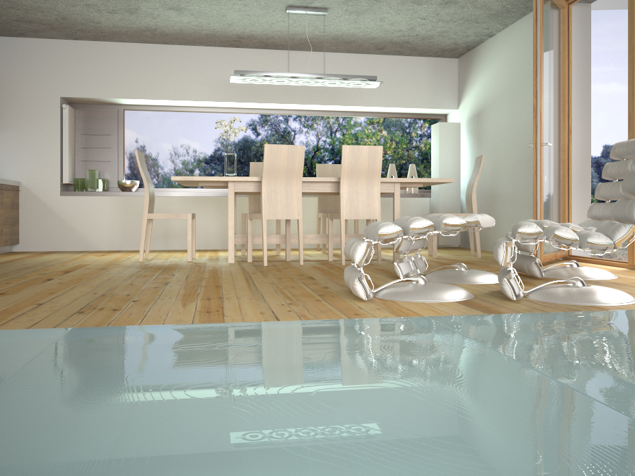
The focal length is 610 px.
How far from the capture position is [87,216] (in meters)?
7.10

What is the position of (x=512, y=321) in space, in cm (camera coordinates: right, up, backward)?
(80, -34, -248)

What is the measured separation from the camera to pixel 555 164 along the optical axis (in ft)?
17.5

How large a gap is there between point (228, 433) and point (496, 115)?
6.17 metres

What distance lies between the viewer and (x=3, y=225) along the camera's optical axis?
647 cm

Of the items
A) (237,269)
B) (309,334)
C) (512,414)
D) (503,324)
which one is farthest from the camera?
(237,269)

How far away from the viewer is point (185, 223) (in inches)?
287

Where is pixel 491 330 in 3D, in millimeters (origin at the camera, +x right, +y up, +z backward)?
(657, -349, -2295)

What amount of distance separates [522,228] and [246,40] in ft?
16.1

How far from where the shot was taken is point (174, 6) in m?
5.82

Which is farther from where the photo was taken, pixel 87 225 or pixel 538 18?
pixel 87 225

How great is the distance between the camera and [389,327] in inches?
92.7

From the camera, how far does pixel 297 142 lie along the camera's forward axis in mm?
7898

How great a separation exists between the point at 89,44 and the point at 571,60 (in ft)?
17.3

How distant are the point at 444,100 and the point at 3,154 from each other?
5355 millimetres

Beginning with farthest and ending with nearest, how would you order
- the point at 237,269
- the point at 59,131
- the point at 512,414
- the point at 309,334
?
1. the point at 59,131
2. the point at 237,269
3. the point at 309,334
4. the point at 512,414

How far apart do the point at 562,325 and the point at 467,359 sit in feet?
2.48

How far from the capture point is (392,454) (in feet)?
3.71

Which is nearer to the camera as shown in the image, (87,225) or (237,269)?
(237,269)

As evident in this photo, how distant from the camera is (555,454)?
113cm

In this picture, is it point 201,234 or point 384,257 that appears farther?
point 201,234

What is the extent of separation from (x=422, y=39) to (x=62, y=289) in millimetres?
5024

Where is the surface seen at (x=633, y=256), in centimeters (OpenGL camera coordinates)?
(249, -14, -475)
